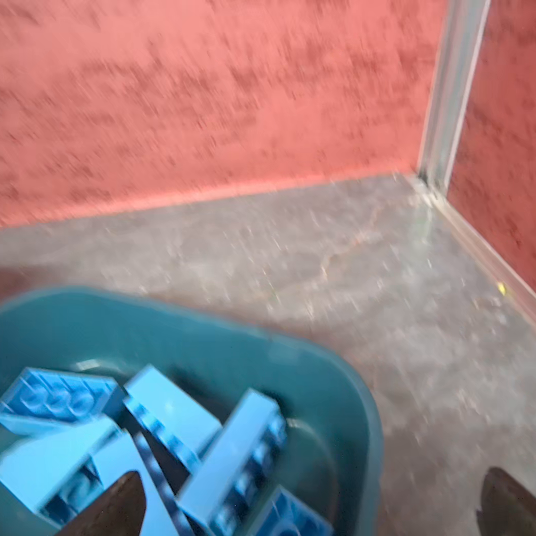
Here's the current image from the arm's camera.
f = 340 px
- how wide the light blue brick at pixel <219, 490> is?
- ~1.3 in
